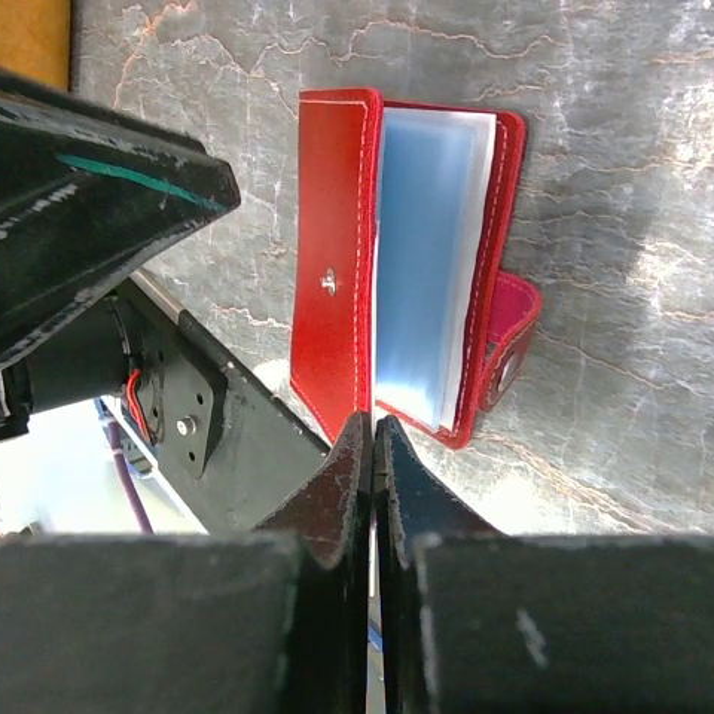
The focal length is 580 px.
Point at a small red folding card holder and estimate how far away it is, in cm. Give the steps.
Position in the image: (335, 368)
Opposite edges: (413, 424), (424, 105)
Size in the image = √((424 − 413)² + (424 − 105)²) = 319 px
Actual size ≈ 9.6 cm
Depth = focal length × actual size ÷ size in the image = 580 × 9.6 ÷ 319 = 17.5 cm
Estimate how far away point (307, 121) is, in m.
0.172
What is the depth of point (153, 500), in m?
0.382
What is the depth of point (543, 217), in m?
0.159
